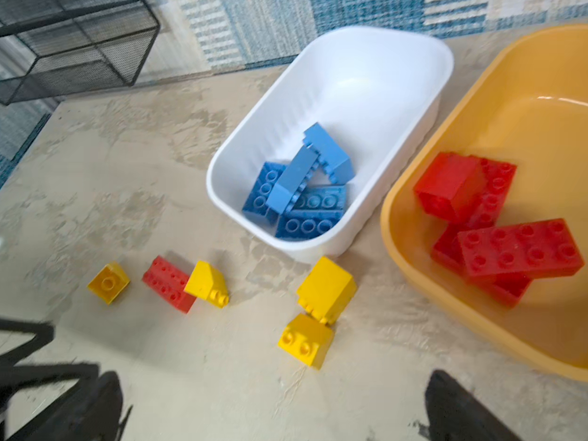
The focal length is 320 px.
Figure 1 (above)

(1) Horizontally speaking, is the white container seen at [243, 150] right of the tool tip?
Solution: No
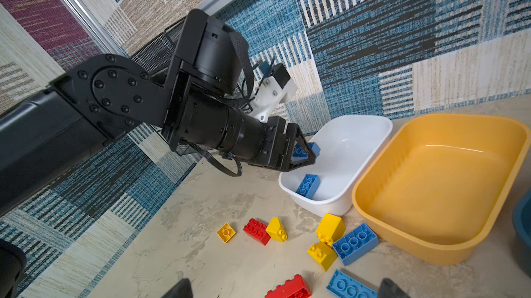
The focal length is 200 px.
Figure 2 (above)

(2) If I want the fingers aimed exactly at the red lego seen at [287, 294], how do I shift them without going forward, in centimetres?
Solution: right 0.6, then down 18.8
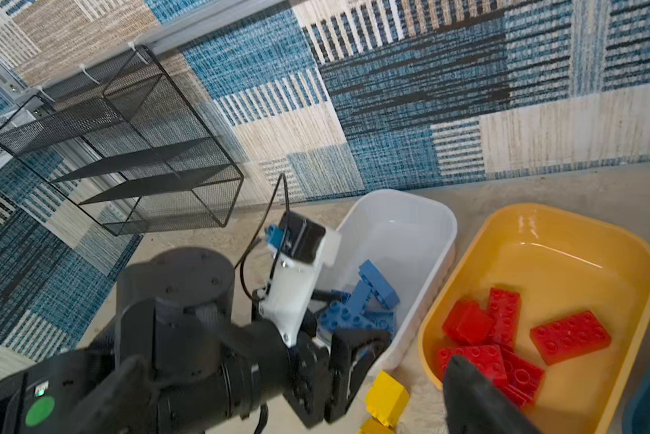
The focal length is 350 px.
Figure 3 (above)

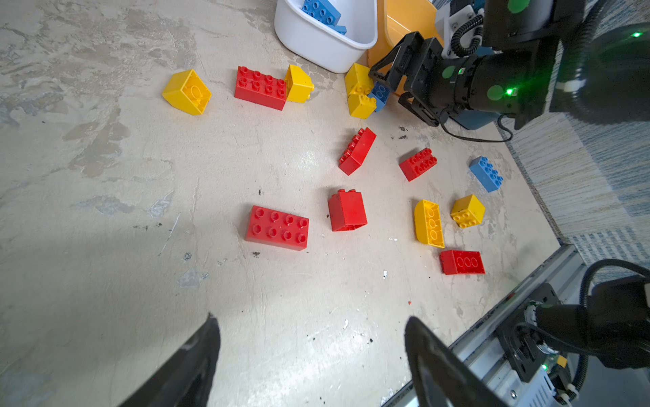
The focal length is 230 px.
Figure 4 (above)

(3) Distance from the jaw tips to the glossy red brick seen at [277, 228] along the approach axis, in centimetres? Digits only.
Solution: 13.8
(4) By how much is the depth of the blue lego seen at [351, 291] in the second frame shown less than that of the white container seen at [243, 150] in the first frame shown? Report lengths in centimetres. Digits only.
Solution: 6.4
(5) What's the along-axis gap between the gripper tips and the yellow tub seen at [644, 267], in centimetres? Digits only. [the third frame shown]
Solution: 21.8
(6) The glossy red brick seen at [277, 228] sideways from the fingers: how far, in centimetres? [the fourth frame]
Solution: left 3.4
